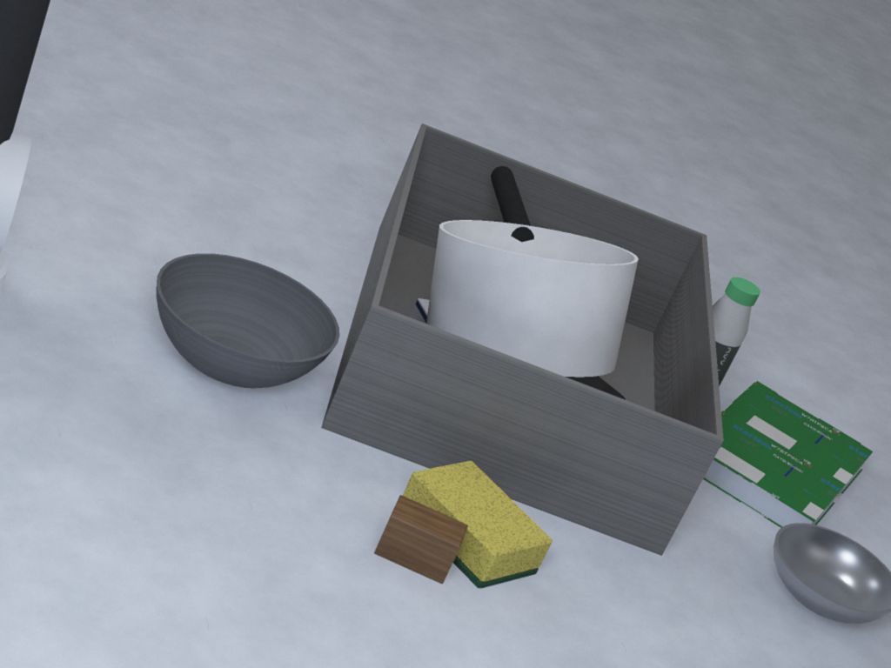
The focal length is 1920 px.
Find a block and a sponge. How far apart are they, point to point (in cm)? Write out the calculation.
Block: pixel (421, 539), depth: about 141.7 cm
Sponge: pixel (489, 520), depth: about 146.2 cm
Gap across the image: about 5.2 cm
Depth gap = 146.2 - 141.7 = 4.5 cm
Straight-line distance = sqrt(gap across the image^2 + depth gap^2) = sqrt(5.2^2 + 4.5^2) = 6.9 cm
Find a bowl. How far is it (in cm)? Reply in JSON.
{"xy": [832, 574], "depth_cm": 164.4}
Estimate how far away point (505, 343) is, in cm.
155.3
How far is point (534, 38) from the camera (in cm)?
257.5
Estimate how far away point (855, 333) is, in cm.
212.7
